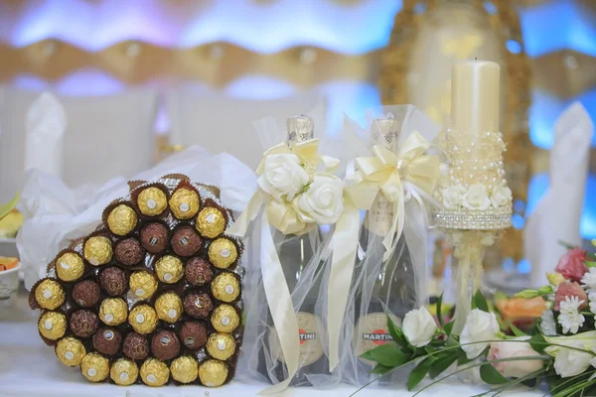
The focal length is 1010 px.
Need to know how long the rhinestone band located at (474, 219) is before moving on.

That's around 3.6 inches.

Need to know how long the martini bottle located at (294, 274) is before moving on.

That's around 12.2 inches.

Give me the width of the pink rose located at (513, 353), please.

Looks like 2.5 inches.

